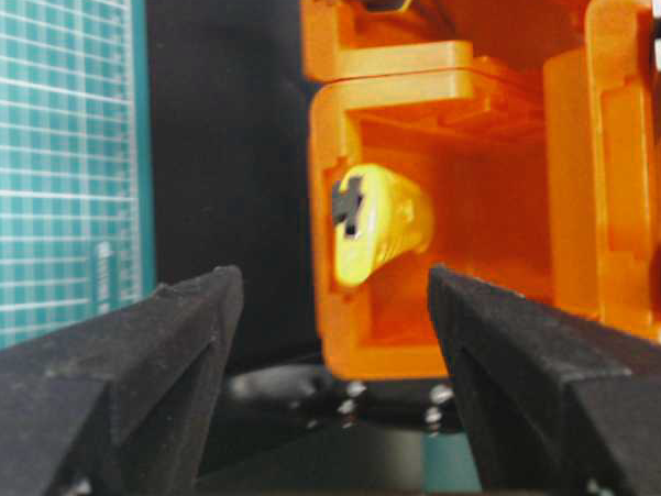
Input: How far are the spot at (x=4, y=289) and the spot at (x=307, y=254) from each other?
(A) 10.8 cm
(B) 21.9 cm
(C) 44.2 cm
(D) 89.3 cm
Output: B
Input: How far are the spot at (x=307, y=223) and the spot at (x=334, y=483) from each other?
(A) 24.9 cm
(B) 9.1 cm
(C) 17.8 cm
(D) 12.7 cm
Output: C
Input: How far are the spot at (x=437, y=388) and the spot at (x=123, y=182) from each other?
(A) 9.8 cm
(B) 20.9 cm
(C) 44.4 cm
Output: B
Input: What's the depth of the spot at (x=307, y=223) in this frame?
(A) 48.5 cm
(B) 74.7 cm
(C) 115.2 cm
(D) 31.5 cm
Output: A
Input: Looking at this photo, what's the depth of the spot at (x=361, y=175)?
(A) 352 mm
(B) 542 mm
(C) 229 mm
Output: C
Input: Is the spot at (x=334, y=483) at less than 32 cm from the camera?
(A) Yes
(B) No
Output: B
